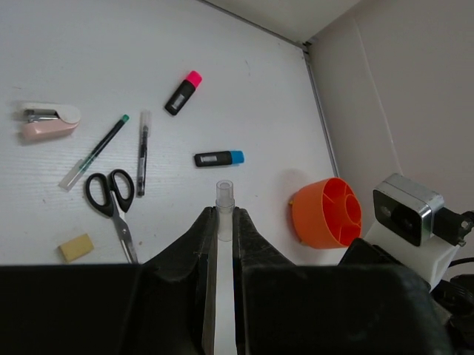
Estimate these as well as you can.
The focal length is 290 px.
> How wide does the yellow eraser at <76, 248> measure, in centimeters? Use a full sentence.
The true width of the yellow eraser at <76, 248> is 2.3 cm.
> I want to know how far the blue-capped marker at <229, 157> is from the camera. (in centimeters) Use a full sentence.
The z-distance from the camera to the blue-capped marker at <229, 157> is 53.8 cm.
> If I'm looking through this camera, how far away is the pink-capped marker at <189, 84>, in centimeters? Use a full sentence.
The pink-capped marker at <189, 84> has a depth from the camera of 51.9 cm.
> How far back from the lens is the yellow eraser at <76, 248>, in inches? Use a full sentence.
The camera sees the yellow eraser at <76, 248> at a depth of 13.6 in.
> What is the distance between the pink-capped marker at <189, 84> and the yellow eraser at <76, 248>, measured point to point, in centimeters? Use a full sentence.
A string stretched from the pink-capped marker at <189, 84> to the yellow eraser at <76, 248> would measure 32.6 cm.
